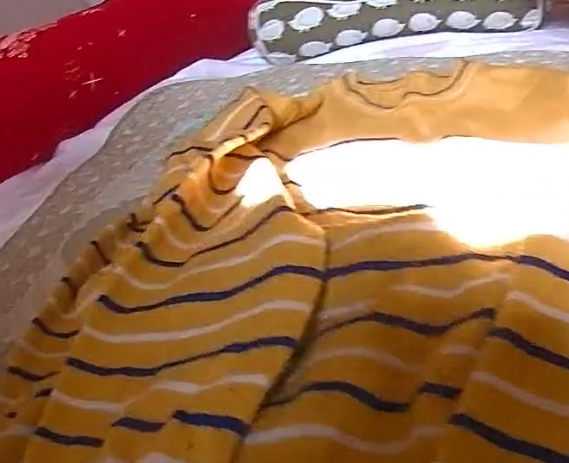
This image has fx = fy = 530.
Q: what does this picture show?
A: a yellow top with dark blue and white stripes is spread out on a patterned cover, with a bright patch of light across its chest and some red fabric behind it.
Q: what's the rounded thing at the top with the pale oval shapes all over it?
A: it looks like a padded, dark olive-grey fabric item with a pale oval print, maybe a bolster or pouch.
Q: i need the depth for point (472, 258)
Give it in mm. Answer in a sentence.
A: The range from the camera to point (472, 258) is 233 millimeters.
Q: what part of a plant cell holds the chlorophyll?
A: the chloroplasts
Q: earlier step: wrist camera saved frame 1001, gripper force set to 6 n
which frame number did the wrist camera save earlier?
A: it saved frame 1001.
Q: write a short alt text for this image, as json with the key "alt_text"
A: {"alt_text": "a striped yellow sweater laid out on a patterned cover in bright sunlight"}
Q: Are the camera and the yellow sweater seen at (560, 368) less than 210 millimeters apart?
A: Yes
